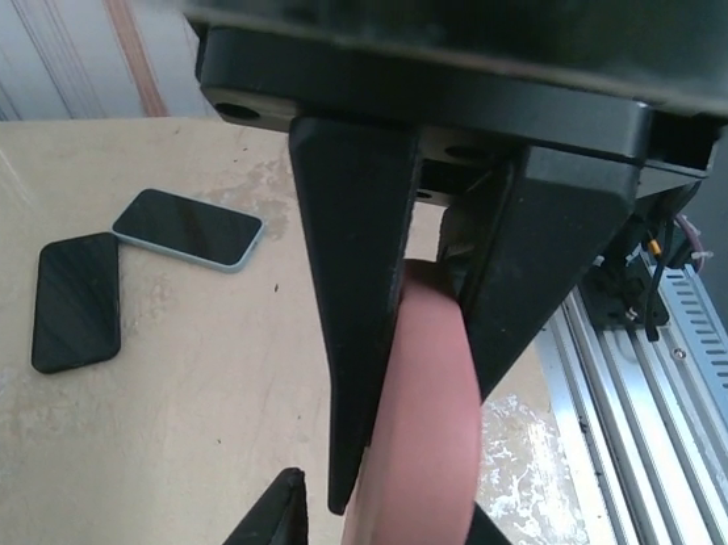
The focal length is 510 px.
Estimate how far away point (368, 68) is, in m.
0.074
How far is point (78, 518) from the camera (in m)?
0.371
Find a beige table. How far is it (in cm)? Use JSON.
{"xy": [136, 447], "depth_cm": 40.2}
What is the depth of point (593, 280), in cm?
49.0
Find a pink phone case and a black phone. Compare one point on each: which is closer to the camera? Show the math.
Pink phone case: at (417, 432), depth ≈ 6.3 cm
Black phone: at (76, 302), depth ≈ 47.3 cm
Compare the depths: 6.3 < 47.3
Closer to the camera: pink phone case
